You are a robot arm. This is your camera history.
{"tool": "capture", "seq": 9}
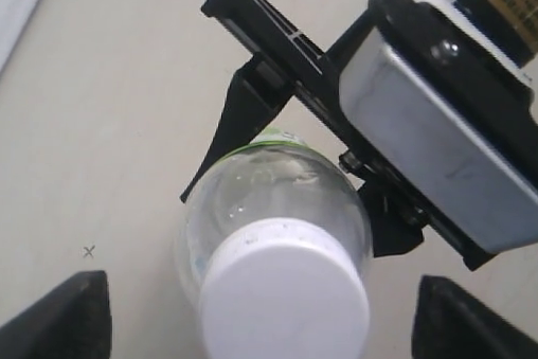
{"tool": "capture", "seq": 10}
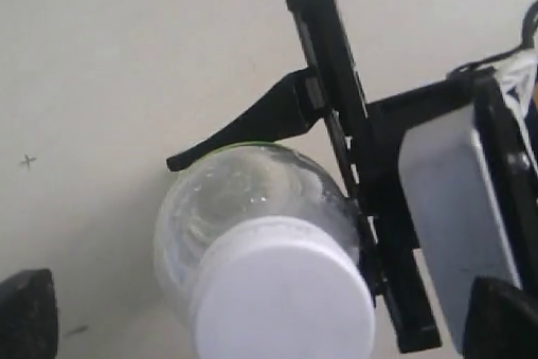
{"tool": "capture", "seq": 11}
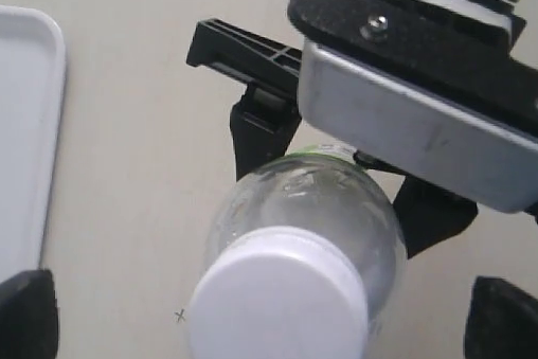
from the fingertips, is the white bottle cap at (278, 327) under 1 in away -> Yes.
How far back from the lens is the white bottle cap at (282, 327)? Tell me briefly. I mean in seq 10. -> It's about 4.0 in away.
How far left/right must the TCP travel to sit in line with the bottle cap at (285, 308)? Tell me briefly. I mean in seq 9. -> For the bottle cap at (285, 308): 0.1 in right.
